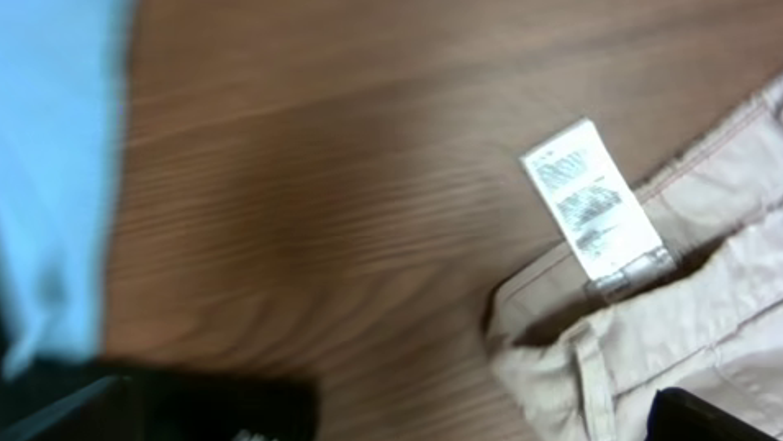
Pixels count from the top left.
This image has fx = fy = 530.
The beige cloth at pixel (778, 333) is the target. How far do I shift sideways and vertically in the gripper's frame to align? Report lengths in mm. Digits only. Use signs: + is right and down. (186, 91)
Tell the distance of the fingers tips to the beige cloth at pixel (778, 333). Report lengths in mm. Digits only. 247
